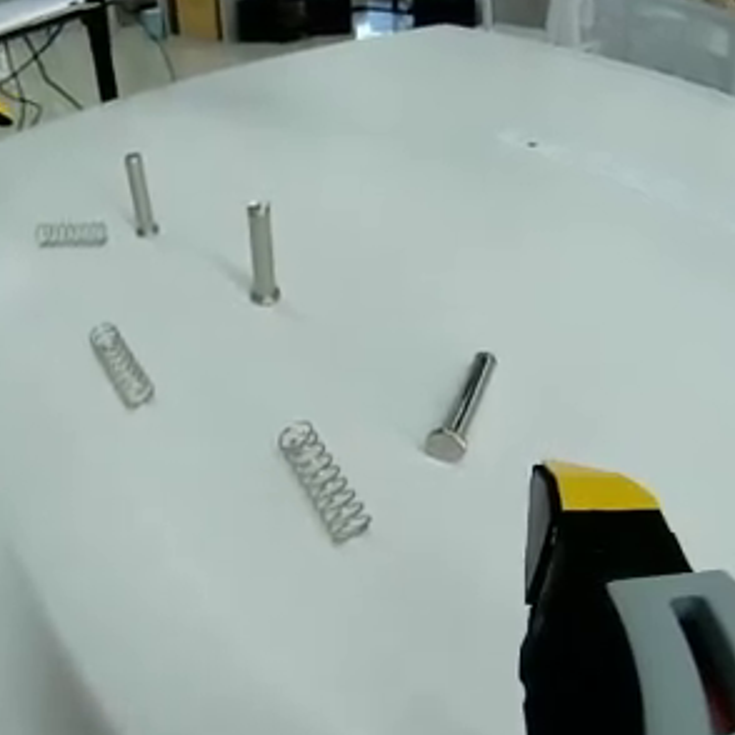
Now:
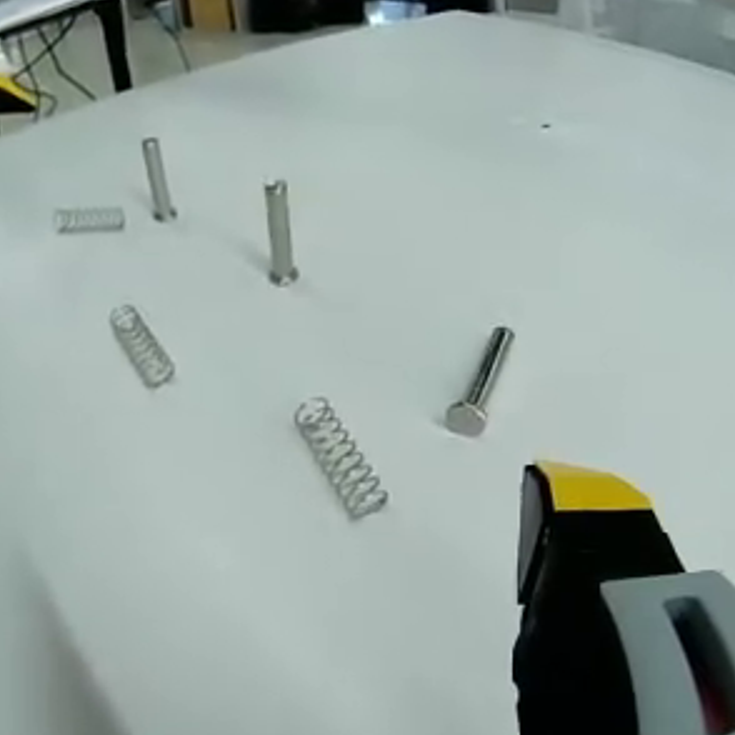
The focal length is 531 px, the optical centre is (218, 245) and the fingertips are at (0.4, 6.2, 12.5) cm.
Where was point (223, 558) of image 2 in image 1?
[206, 580]
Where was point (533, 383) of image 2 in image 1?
[515, 409]
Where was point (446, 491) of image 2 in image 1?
[428, 517]
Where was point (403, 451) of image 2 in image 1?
[384, 476]
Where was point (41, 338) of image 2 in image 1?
[20, 354]
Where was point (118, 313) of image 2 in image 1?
[98, 332]
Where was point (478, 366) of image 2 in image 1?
[459, 392]
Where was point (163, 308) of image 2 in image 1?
[144, 327]
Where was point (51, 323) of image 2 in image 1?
[31, 339]
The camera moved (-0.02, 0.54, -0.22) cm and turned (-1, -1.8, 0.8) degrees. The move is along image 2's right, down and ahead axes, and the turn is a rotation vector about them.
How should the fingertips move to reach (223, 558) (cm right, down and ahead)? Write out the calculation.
Match in image 1: (206, 580)
Lens distortion: too large to triangulate
Depth ≈ 16.0 cm
Right of the camera ≈ 0.2 cm
Down from the camera ≈ 10.8 cm
From the fingertips = (right, down, depth) - fingertips = (0.2, 10.8, 16.0) - (0.4, 6.2, 12.5) = (-0.2, 4.6, 3.5) cm
Between the fingers? no
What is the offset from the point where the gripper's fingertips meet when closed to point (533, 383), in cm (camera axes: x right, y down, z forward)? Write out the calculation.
Match in image 1: (515, 409)
Lens distortion: too large to triangulate
Depth ≈ 19.9 cm
Right of the camera ≈ 13.9 cm
Down from the camera ≈ 6.1 cm
From the fingertips = (right, down, depth) - fingertips = (13.9, 6.1, 19.9) - (0.4, 6.2, 12.5) = (13.5, -0.1, 7.4) cm
Between the fingers? no
